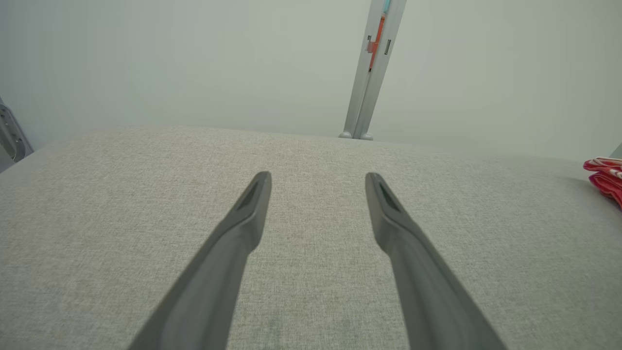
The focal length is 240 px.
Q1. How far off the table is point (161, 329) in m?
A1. 0.120

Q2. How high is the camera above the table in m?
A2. 0.182

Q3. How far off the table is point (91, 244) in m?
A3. 0.000

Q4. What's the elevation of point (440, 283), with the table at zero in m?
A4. 0.127

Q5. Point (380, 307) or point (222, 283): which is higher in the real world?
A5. point (222, 283)

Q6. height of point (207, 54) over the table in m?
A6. 0.037

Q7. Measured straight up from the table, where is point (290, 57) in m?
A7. 0.051

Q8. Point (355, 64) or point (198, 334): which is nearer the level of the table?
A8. point (355, 64)

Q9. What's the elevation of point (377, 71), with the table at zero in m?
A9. 0.039

